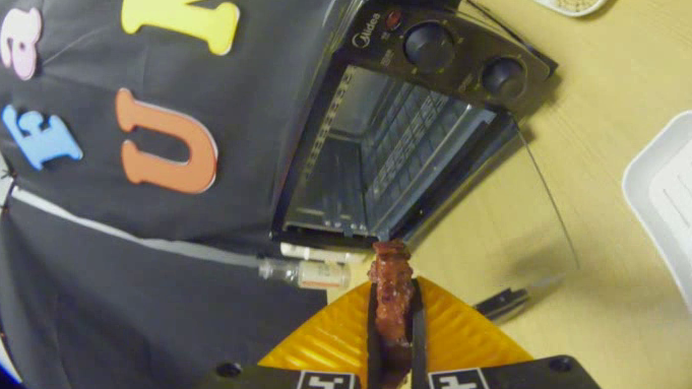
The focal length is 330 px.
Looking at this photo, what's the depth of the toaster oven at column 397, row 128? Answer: 44.7cm
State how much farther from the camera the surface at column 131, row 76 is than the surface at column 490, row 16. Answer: 23.8cm
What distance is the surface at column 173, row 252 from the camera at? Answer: 99.3cm
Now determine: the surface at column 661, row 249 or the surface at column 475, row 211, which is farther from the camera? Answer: the surface at column 475, row 211
